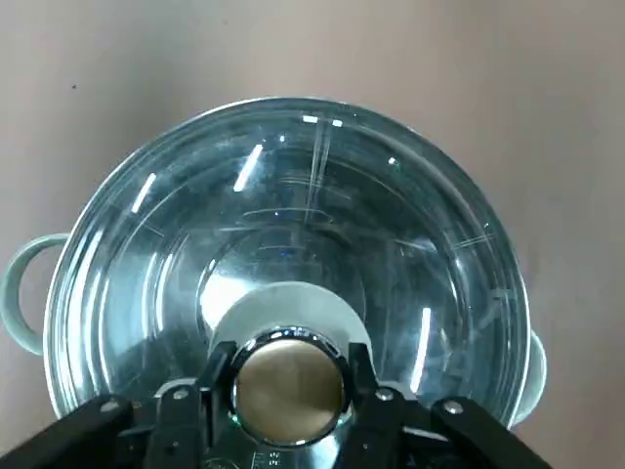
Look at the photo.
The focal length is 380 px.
Q1. Can you tell if pixel x=298, y=415 is closer to the camera than pixel x=417, y=386?
(a) No
(b) Yes
A1. b

Q2. What's the additional depth of pixel x=431, y=15 compared with pixel x=109, y=314?
(a) 0.068 m
(b) 0.139 m
A2. b

Q3. I'm wondering how far pixel x=298, y=415 is from the shiny metal knob located at x=290, y=382.
A3. 0.012 m.

Q4. For this image, determine the depth of the shiny metal knob located at x=290, y=382.
(a) 0.129 m
(b) 0.187 m
A4. a

Q5. I want to know how far pixel x=599, y=248 is from the camera.
(a) 0.347 m
(b) 0.139 m
(c) 0.550 m
(d) 0.219 m
A5. a

Q6. Range to pixel x=80, y=238?
(a) 0.127 m
(b) 0.181 m
A6. b

